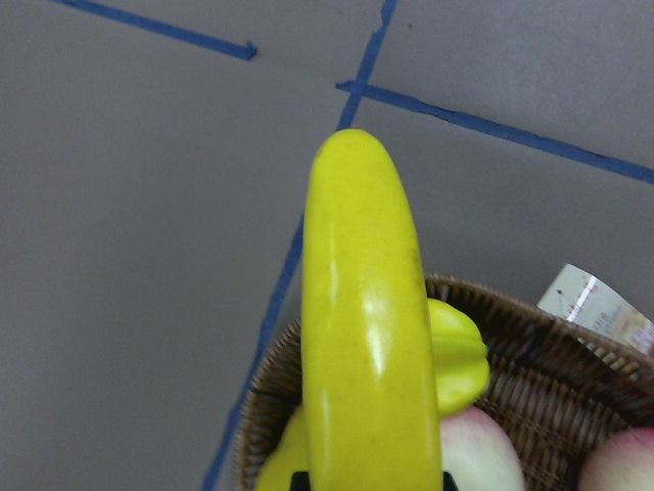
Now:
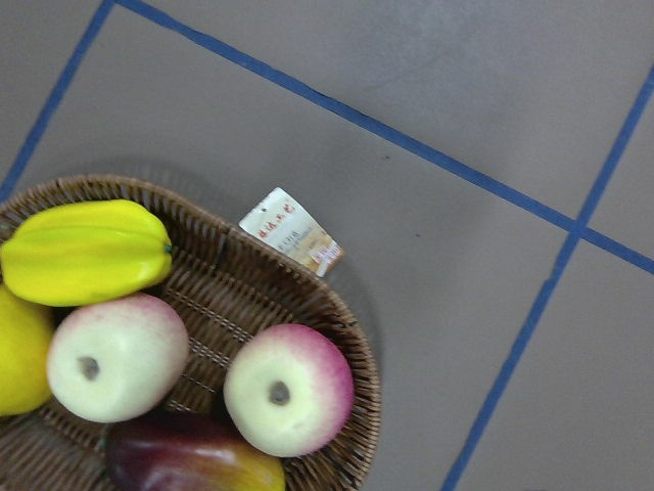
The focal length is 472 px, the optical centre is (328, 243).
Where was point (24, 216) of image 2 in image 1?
hidden
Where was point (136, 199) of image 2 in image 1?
[436, 297]
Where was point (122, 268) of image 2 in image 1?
[456, 379]
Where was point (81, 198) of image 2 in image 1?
hidden
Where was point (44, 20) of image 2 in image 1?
[296, 125]
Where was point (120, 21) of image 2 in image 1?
[371, 114]
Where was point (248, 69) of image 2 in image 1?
[514, 140]
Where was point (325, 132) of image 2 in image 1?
[613, 196]
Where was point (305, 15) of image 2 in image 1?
[567, 76]
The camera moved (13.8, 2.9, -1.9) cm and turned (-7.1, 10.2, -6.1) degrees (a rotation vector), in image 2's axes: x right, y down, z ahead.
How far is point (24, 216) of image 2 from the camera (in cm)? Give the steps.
In image 1: hidden, so can't triangulate
Estimated depth ~ 31.0 cm
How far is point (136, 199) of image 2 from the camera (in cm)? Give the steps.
In image 1: (436, 297)
Lens distortion: small
Corrected for the turn = (436, 297) rotated by (7.1, -10.2, 6.1) degrees = (347, 244)
Shift in x = 347 - 136 = 211 px
Pixels from centre = 347 - 328 = 19 px
Depth = (focal length * move right - pixels from centre * move ahead) / shift = (472 * 13.8 - 19 * (-1.9)) / 211 = (6513.6 - (-36.1)) / 211 = 6549.7 / 211 = 31.0 cm
